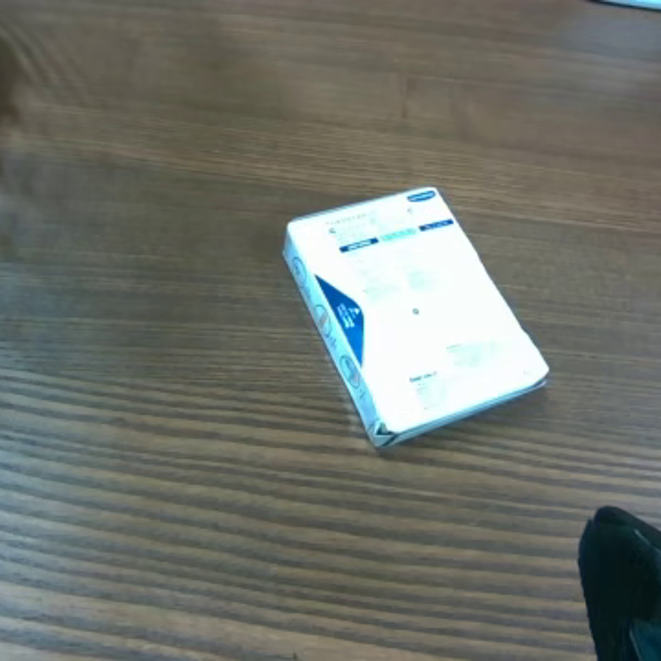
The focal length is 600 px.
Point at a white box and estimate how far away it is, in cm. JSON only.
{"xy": [434, 351], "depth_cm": 24.9}
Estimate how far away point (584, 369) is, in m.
0.280
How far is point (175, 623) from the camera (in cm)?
21.4
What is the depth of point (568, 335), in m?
0.289
